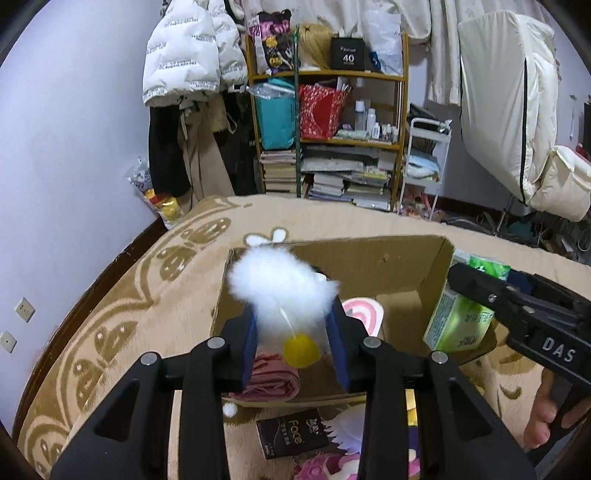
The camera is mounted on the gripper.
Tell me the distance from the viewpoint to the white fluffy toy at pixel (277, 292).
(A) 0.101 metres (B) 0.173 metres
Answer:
A
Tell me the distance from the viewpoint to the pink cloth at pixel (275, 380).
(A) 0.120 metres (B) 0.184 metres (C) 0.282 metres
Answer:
A
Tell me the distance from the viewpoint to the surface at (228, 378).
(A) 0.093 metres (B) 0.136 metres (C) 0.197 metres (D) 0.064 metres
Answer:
D
